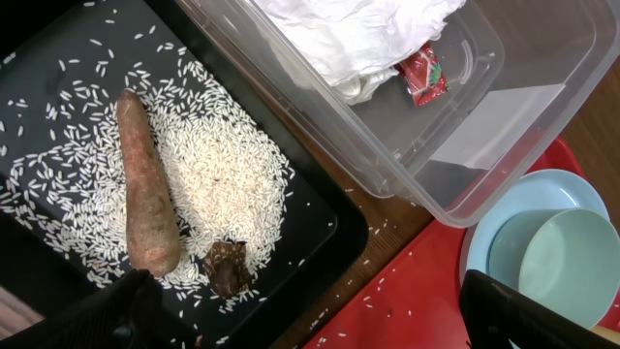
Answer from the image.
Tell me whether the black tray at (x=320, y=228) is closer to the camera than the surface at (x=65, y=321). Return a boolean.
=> False
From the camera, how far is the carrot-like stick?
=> Roughly 209 millimetres
